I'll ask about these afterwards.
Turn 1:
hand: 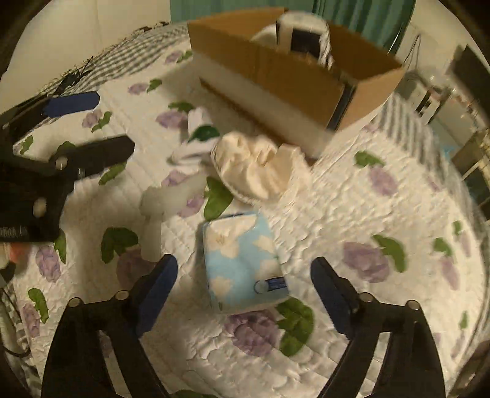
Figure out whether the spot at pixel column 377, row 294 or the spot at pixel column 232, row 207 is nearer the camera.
The spot at pixel column 377, row 294.
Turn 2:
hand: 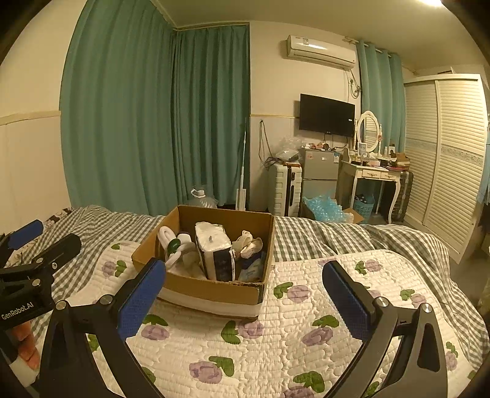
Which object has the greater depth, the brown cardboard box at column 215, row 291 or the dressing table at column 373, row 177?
The dressing table.
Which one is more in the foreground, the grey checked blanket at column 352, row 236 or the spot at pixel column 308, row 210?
The grey checked blanket at column 352, row 236.
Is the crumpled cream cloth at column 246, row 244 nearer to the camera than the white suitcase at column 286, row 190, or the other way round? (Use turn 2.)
The crumpled cream cloth.
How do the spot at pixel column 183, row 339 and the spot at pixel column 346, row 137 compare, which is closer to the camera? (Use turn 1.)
The spot at pixel column 183, row 339.
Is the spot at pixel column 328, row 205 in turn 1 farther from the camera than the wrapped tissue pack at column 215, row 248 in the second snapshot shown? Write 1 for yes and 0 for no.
0
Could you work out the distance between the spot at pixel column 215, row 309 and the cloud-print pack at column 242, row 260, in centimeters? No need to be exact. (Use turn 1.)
4 centimeters.
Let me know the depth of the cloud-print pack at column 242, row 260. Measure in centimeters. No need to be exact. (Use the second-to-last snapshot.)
13 centimeters.
